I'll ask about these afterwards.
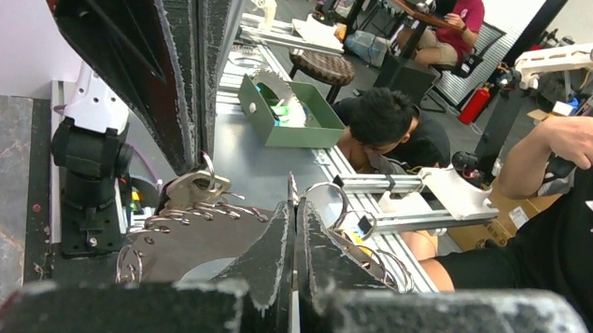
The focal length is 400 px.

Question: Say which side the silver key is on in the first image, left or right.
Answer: left

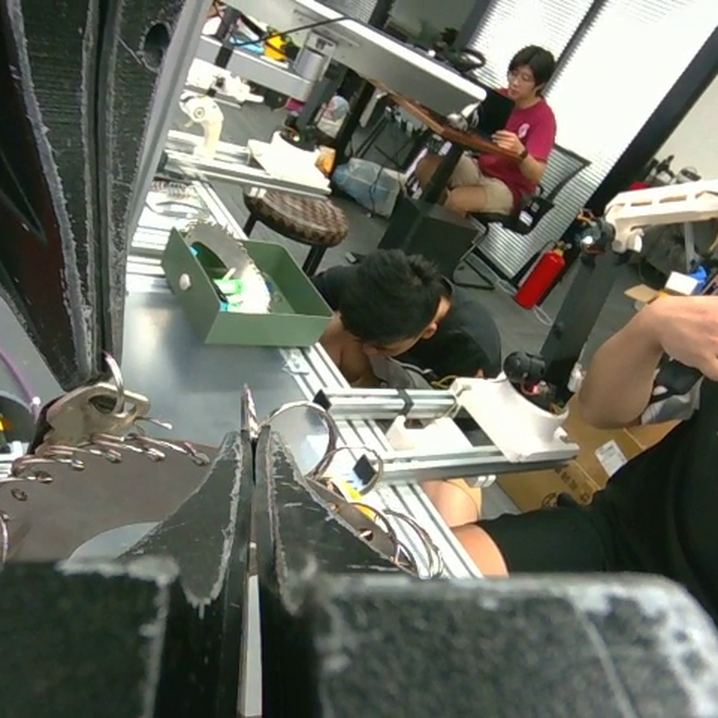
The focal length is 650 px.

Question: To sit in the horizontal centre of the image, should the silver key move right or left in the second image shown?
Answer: right

